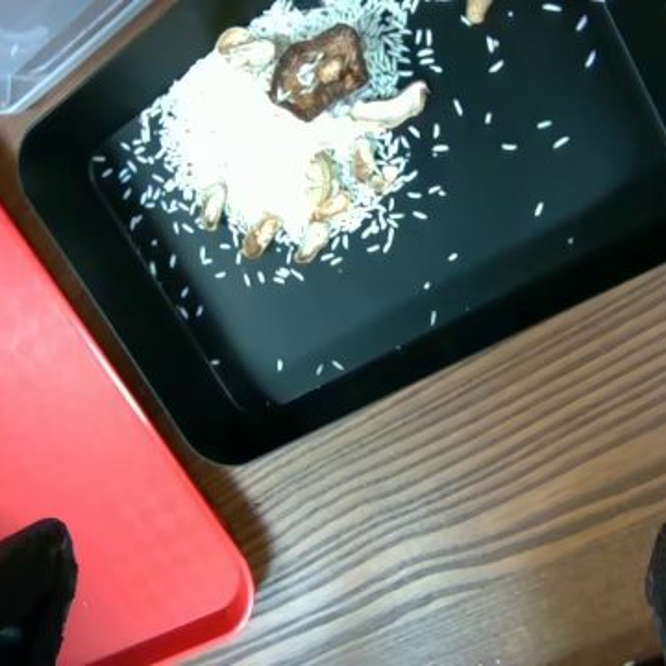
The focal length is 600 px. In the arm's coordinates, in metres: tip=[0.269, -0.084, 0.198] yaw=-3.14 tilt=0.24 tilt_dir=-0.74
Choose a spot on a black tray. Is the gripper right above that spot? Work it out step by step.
Black tray: pixel (639, 187)
Going straight down, the gripper lands at: (437, 293)
Offset right in the picture ≈ 0.085 m
Offset up in the picture ≈ 0.051 m
Picture right, in the arm's axes = (cos(yaw), sin(yaw)) = (cos(-3.14), sin(-3.14)) = (-1.000, -0.002)
Picture up, in the arm's axes = (-sin(yaw), cos(yaw)) = (0.002, -1.000)
Move = offset right · picture right + offset up · picture up = 0.085 · (-1.000, -0.002) + 0.051 · (0.002, -1.000) = (-0.085, -0.051) m
Target = tip + move = (0.269, -0.084) + (-0.085, -0.051) = (0.184, -0.135) m
Length of the move = √((-0.085)² + (-0.051)²) = 0.099 m
Lined up (within 0.02 m)? 0.099 ≥ 0.02, so no
